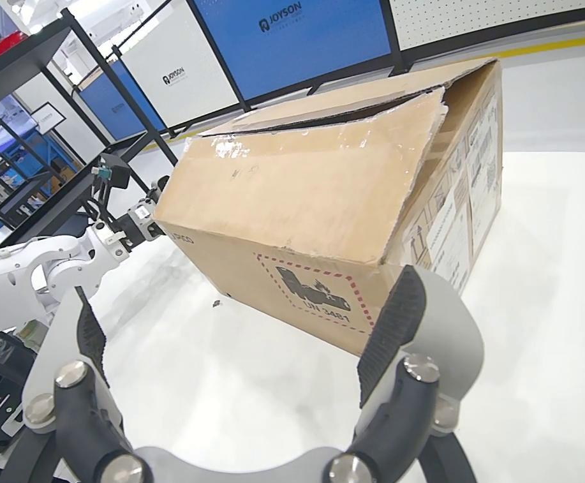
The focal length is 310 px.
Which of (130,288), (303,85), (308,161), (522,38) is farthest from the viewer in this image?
(303,85)

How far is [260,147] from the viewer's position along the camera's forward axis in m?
0.302

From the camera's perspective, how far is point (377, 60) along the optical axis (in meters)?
2.255

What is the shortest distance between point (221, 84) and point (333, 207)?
316.6 centimetres

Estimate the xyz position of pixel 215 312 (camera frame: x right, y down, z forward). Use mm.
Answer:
(-114, 111, 438)

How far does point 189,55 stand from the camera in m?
2.823

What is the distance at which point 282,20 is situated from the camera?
2.302m

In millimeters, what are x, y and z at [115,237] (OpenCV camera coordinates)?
(-284, -1, 462)

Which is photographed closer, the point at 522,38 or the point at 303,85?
the point at 522,38

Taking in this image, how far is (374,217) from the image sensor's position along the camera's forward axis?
0.196 meters

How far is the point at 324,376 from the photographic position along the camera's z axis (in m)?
0.315

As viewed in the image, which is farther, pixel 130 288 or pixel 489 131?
pixel 130 288

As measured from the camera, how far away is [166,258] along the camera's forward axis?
23.94 inches

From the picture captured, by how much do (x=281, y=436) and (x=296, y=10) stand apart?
263.9cm

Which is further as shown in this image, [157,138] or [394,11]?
[394,11]

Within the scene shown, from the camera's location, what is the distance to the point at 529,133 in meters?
1.317

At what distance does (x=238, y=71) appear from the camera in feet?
9.125

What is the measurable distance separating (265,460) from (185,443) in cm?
10.0

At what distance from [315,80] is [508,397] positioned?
8.879 ft

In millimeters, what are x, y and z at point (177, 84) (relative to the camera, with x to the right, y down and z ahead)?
(-1208, -1617, 3139)

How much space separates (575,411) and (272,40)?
281.2cm

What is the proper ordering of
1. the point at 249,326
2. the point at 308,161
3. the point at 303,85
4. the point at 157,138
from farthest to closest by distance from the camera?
the point at 303,85 > the point at 157,138 > the point at 249,326 > the point at 308,161

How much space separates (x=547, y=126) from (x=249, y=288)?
150.2cm
